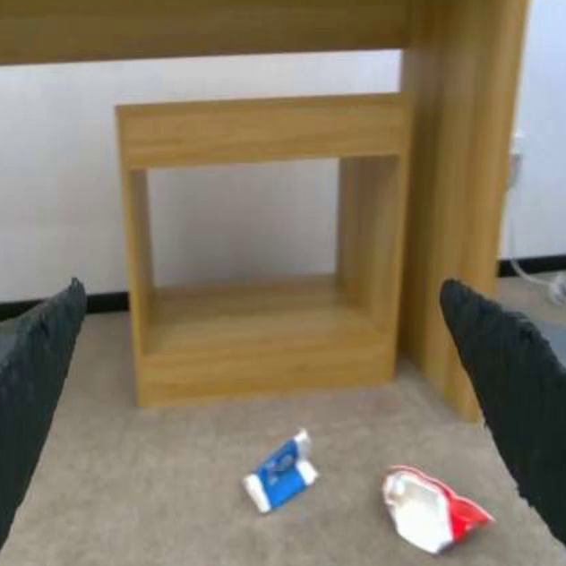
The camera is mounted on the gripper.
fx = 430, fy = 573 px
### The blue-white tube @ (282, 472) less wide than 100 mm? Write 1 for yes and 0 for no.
1

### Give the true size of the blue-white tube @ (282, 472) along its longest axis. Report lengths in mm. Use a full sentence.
The length of the blue-white tube @ (282, 472) is about 112 mm.

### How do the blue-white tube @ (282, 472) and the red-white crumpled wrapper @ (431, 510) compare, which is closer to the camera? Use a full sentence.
Of the red-white crumpled wrapper @ (431, 510) and the blue-white tube @ (282, 472), the one nearer the lens is the red-white crumpled wrapper.

